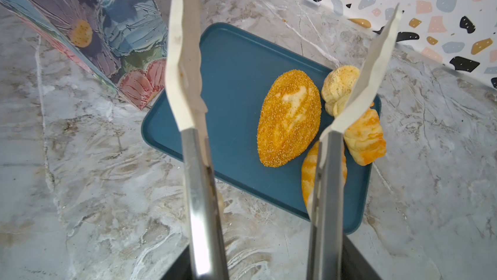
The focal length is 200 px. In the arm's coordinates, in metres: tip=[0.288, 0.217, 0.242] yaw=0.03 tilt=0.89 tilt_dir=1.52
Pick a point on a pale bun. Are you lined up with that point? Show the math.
Pale bun: pixel (337, 86)
Where the gripper would land if lowered vertically: (253, 222)
Offset right in the image ≈ 0.137 m
Offset up in the image ≈ 0.198 m
Image right, in the arm's axes = (cos(yaw), sin(yaw)) = (cos(0.03), sin(0.03)) = (1.000, 0.030)
Image up, in the arm's axes = (-sin(yaw), cos(yaw)) = (-0.030, 1.000)
Move = offset right * image right + offset up * image up = 0.137 * (1.000, 0.030) + 0.198 * (-0.030, 1.000) = (0.131, 0.202) m
Target = tip + move = (0.288, 0.217) + (0.131, 0.202) = (0.419, 0.419) m
Length of the move = sqrt(0.131^2 + 0.202^2) = 0.241 m
Lined up (within 0.02 m)? 0.241 >= 0.02, so no
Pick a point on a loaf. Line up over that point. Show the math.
Loaf: pixel (288, 122)
Where the gripper would land if lowered vertically: (253, 222)
Offset right in the image ≈ 0.048 m
Offset up in the image ≈ 0.128 m
Image right, in the arm's axes = (cos(yaw), sin(yaw)) = (cos(0.03), sin(0.03)) = (1.000, 0.030)
Image up, in the arm's axes = (-sin(yaw), cos(yaw)) = (-0.030, 1.000)
Move = offset right * image right + offset up * image up = 0.048 * (1.000, 0.030) + 0.128 * (-0.030, 1.000) = (0.044, 0.129) m
Target = tip + move = (0.288, 0.217) + (0.044, 0.129) = (0.332, 0.346) m
Length of the move = sqrt(0.044^2 + 0.129^2) = 0.136 m
Lined up before the move (within 0.02 m)? 0.136 >= 0.02, so no
